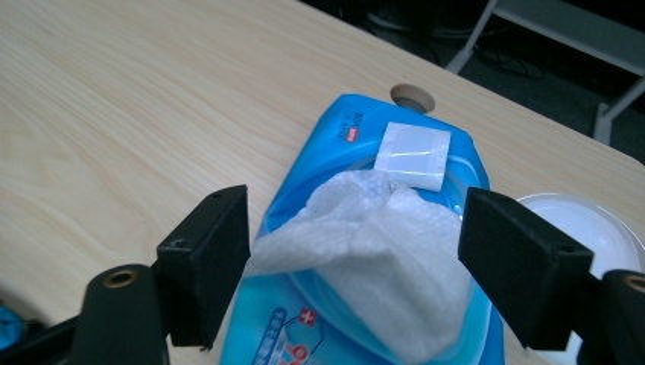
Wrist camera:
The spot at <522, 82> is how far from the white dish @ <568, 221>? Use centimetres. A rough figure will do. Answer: 156 centimetres
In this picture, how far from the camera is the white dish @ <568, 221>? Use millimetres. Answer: 265 millimetres
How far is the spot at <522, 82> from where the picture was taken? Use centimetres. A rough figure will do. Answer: 155 centimetres
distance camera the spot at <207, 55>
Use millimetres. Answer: 342 millimetres
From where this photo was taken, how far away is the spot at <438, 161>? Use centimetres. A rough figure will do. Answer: 18 centimetres
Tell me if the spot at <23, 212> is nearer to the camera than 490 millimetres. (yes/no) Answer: Yes
